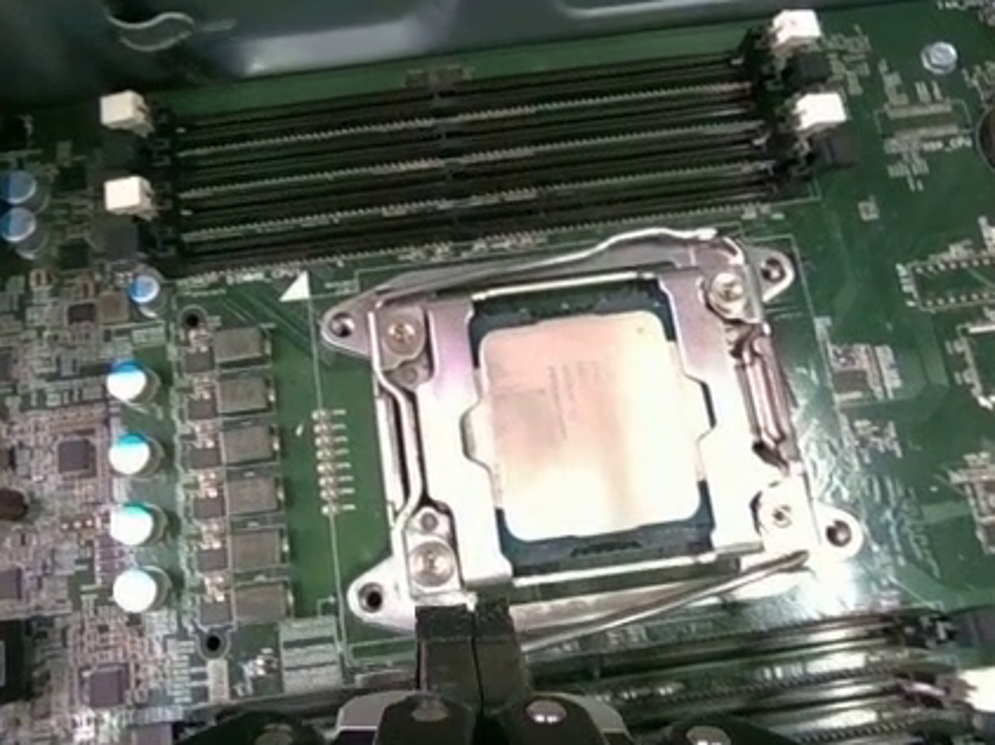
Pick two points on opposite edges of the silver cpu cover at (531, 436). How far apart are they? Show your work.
Real size ≈ 8.2 cm
Edges: (384, 456), (786, 402)
Size in pixels = √((786 − 384)² + (456 − 402)²) = 406 px
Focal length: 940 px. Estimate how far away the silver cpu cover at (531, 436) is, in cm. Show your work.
Distance from the camera = focal length × real size / size in pixels = 940 × 8.2 / 406 = 19.0 cm
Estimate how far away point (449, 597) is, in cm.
18.1
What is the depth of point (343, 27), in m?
0.213
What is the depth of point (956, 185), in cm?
20.9
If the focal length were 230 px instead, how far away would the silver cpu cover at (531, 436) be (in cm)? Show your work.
Distance from the camera = focal length × real size / size in pixels = 230 × 8.2 / 406 = 4.6 cm
